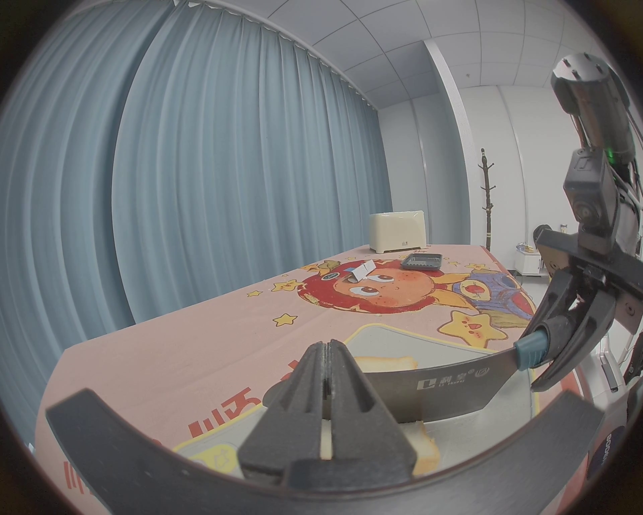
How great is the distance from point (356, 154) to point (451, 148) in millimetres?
1518

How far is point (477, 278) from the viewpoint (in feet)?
0.974

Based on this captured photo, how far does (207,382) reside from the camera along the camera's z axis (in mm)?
133

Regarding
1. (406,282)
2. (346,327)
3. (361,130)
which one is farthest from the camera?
(361,130)

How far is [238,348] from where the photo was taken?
0.191m

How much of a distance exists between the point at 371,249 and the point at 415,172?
2419mm

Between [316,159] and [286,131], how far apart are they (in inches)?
13.74

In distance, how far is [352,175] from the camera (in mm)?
1815

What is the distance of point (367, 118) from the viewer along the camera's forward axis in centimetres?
215.6

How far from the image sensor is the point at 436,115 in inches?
73.83

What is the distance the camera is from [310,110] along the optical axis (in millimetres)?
1295

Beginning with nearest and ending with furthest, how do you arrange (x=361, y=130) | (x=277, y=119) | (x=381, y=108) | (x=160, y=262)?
(x=160, y=262), (x=277, y=119), (x=361, y=130), (x=381, y=108)

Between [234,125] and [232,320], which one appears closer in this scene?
[232,320]

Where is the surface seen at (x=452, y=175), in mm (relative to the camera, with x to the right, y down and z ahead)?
(1913, -1179, 2017)

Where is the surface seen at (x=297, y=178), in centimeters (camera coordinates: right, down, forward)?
(-17.3, -58.6, 123.2)

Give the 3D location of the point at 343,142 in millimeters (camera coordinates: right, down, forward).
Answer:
(246, -1241, 1681)

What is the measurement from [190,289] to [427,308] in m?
0.959

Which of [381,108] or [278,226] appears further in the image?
[381,108]

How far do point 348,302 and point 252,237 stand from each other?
0.849m

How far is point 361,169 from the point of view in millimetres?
1968

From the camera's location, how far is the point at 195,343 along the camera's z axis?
0.646 ft

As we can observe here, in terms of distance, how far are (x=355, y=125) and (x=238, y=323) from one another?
8.171 ft

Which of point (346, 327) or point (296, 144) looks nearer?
point (346, 327)
